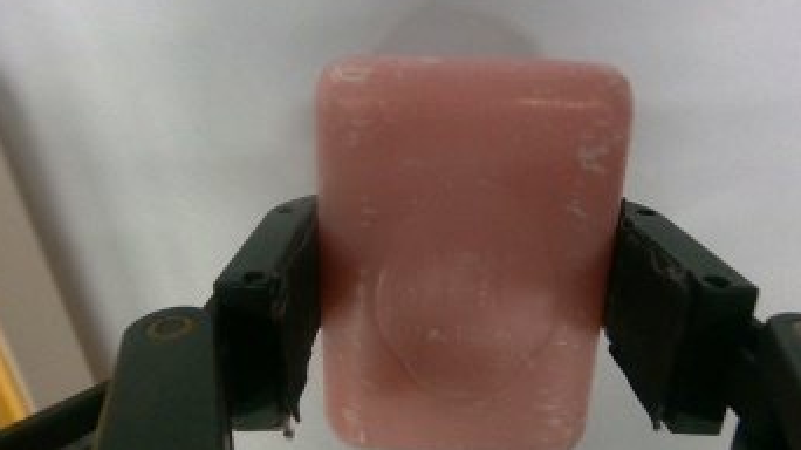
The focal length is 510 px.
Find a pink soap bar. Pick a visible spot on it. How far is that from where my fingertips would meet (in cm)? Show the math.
Where the fingertips would meet: at (446, 242), depth ≈ 11.2 cm
Pink soap bar: at (474, 148), depth ≈ 7.3 cm
Forward = object depth − fingertip depth = 7.3 − 11.2 = -3.9 cm
Right of the fingertips ≈ 0.1 cm
Down from the fingertips ≈ -1.6 cm
Straight-line distance = √(forward² + right² + down²) = √((-3.9)² + 0.1² + (-1.6)²) = 4.2 cm
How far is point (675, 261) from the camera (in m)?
0.070
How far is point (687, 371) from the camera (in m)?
0.067
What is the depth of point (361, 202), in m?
0.076
